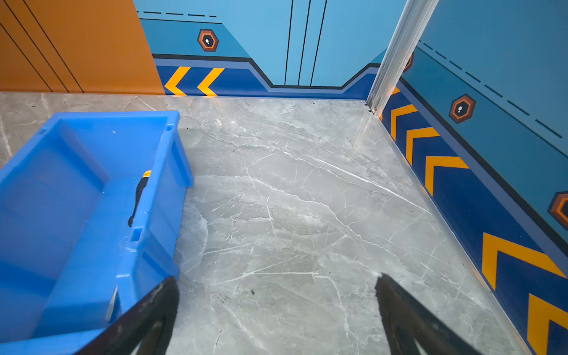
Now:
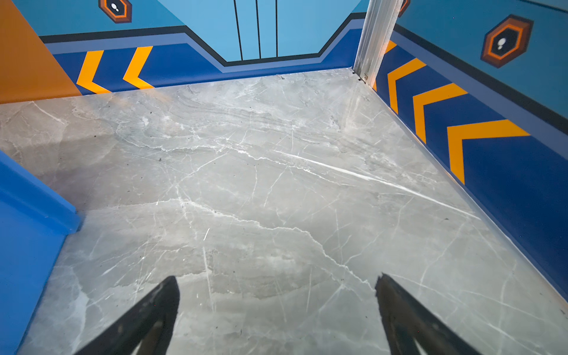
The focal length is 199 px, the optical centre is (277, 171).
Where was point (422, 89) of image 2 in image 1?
[413, 127]
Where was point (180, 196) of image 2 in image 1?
[250, 175]
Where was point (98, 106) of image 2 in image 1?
[184, 106]
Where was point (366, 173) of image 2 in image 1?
[366, 178]
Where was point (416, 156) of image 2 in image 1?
[400, 171]
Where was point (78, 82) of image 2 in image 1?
[166, 86]
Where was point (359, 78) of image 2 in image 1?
[370, 110]
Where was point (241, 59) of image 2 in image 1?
[284, 84]
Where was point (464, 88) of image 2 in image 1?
[438, 132]
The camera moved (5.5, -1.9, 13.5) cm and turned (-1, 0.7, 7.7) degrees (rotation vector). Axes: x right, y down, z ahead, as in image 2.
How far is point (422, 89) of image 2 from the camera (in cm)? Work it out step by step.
In image 1: (413, 127)
Lens distortion: small
Corrected for the turn = (413, 127) rotated by (1, -0.7, -7.7) degrees = (403, 106)
Parallax in x = 403 − 422 = -19 px
Pixels from centre = 403 − 277 = 126 px
Depth = (focal length × move right − pixels from centre × move ahead) / parallax = (199 × 5.5 − 126 × 13.5) / (-19) = (1094.5 − 1701) / (-19) = -606.5 / (-19) = 31.9 cm
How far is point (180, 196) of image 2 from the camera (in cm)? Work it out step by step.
In image 1: (250, 175)
Lens distortion: small
Corrected for the turn = (250, 175) rotated by (1, -0.7, -7.7) degrees = (248, 175)
Parallax in x = 248 − 180 = 68 px
Pixels from centre = 248 − 277 = -29 px
Depth = (focal length × move right − pixels from centre × move ahead) / parallax = (199 × 5.5 − (-29) × 13.5) / 68 = (1094.5 − (-391.5)) / 68 = 1486 / 68 = 21.9 cm
